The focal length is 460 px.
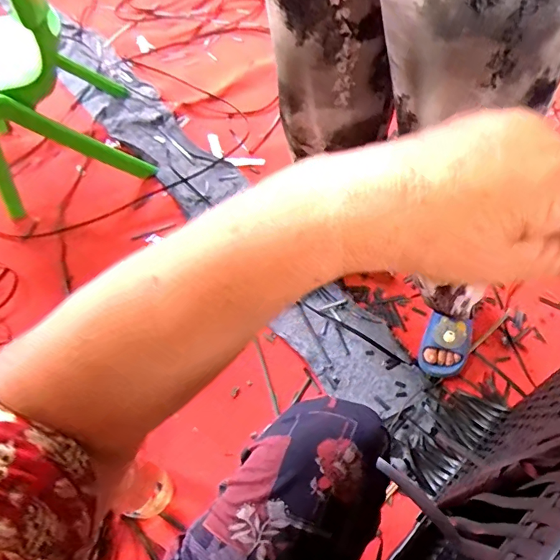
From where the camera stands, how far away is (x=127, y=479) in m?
0.690

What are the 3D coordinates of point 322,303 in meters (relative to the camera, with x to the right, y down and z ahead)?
(0.102, 0.056, 0.994)

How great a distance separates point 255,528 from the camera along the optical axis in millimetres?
360

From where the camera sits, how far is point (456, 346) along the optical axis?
0.855m

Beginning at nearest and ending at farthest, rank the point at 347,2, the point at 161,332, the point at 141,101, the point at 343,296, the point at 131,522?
the point at 161,332, the point at 347,2, the point at 131,522, the point at 343,296, the point at 141,101

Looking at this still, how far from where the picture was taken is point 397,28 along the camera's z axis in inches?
16.57

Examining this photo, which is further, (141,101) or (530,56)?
(141,101)

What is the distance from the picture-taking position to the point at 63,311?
0.255 meters

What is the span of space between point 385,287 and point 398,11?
658mm

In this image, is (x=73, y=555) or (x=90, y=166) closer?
(x=73, y=555)

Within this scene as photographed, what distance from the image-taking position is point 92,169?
4.144 feet

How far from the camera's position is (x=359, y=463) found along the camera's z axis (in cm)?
36.4

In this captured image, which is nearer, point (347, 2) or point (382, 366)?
point (347, 2)

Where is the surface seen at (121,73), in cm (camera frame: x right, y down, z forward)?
(-42.1, -56.5, 148.3)

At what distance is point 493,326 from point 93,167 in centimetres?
101.4

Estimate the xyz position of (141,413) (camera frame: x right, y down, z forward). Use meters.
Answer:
(-0.070, 0.073, 0.258)

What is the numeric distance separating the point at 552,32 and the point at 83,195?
109.7 cm

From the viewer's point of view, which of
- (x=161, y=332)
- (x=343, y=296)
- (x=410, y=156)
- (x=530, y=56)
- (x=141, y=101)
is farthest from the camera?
(x=141, y=101)

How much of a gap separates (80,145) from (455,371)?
3.192 ft

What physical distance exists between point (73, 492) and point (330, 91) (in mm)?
531

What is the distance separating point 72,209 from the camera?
49.76 inches

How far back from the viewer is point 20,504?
217 mm

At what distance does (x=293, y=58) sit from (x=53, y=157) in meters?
0.939
